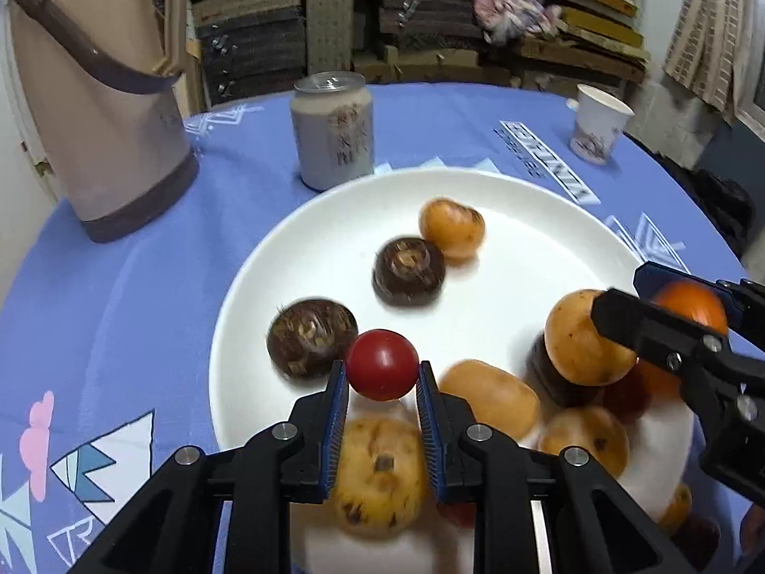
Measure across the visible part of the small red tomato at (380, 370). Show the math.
Actual size ≈ 2.6 cm
Edges: (367, 397), (398, 334)
Apparent size = sqrt((398 - 367)^2 + (397 - 334)^2) = 70 px
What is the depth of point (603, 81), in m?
0.972
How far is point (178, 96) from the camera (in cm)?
83.3
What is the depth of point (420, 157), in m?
0.297
